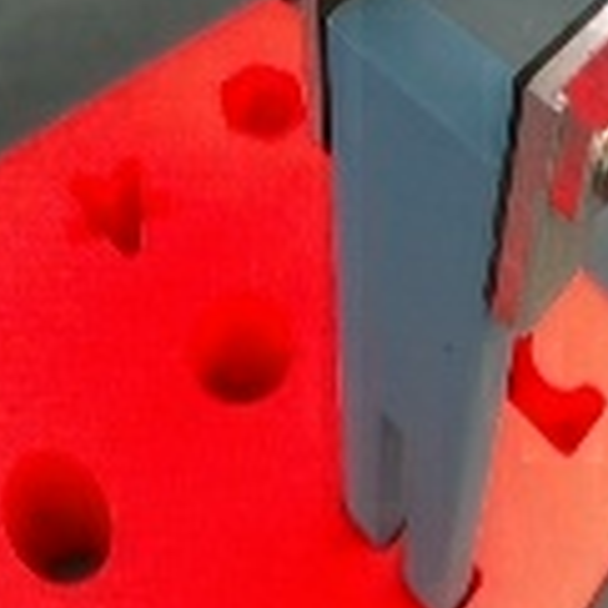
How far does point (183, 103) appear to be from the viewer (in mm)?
318

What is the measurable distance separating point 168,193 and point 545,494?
15.5cm

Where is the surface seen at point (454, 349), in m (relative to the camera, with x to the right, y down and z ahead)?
(0.029, 0.006, 0.147)

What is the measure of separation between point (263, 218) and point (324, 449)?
76 mm

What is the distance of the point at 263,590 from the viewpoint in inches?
8.67

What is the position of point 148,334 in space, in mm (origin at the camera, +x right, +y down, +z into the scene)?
(-50, 8, 263)

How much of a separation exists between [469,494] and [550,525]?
7.2cm

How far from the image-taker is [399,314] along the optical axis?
0.512 ft

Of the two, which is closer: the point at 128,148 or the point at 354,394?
the point at 354,394

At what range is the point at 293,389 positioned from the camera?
0.834ft

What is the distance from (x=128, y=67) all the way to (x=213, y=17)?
5.0 centimetres

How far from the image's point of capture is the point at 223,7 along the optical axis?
41.5 centimetres

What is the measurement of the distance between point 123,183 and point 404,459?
0.16m

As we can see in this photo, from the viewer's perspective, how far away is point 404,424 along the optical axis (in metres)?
0.17

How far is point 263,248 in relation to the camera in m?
0.28

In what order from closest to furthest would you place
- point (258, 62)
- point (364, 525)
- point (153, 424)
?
point (364, 525)
point (153, 424)
point (258, 62)

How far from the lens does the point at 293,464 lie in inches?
9.47

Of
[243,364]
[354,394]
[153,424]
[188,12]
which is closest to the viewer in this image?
[354,394]

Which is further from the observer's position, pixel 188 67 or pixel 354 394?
pixel 188 67

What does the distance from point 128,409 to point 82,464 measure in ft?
0.06

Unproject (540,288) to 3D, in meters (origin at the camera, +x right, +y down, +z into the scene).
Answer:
(0.038, -0.002, 0.124)

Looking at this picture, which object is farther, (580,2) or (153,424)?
(580,2)

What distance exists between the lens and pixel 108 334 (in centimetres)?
26.2
